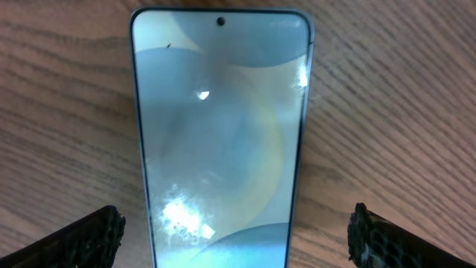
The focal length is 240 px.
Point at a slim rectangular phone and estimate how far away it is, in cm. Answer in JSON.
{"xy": [222, 60], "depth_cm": 10.4}
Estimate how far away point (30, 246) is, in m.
0.06
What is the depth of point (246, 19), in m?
0.10
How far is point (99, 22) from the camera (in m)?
0.11
